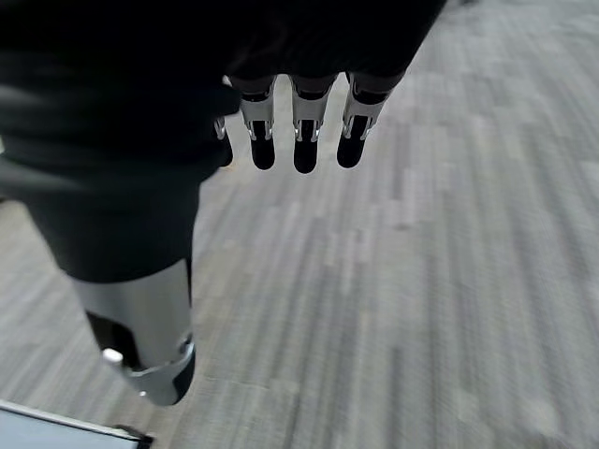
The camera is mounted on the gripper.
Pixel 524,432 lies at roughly 46.7 cm from the camera.
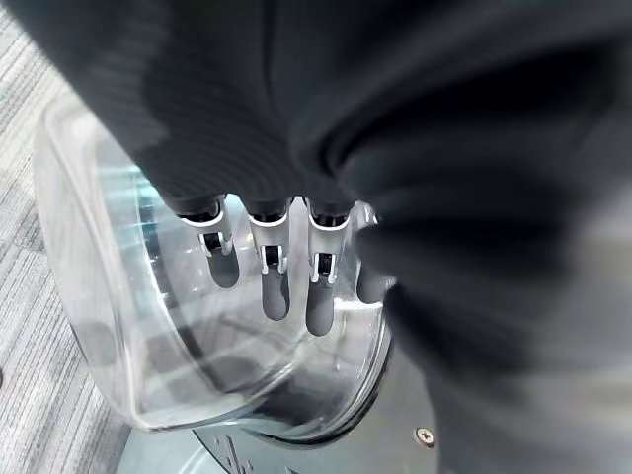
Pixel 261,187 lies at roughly 9.0 cm from the camera.
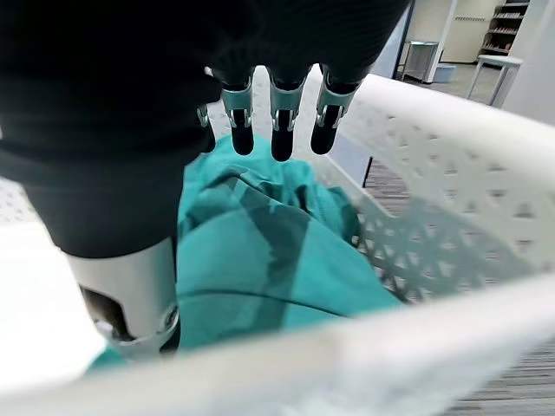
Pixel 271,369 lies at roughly 8.3 cm from the camera.
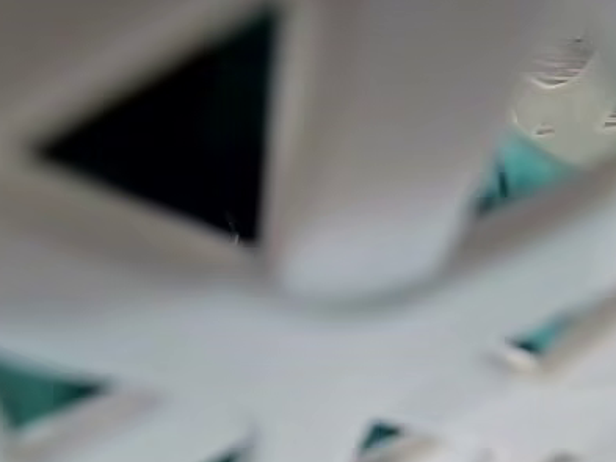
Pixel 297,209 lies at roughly 5.1 cm from the camera.
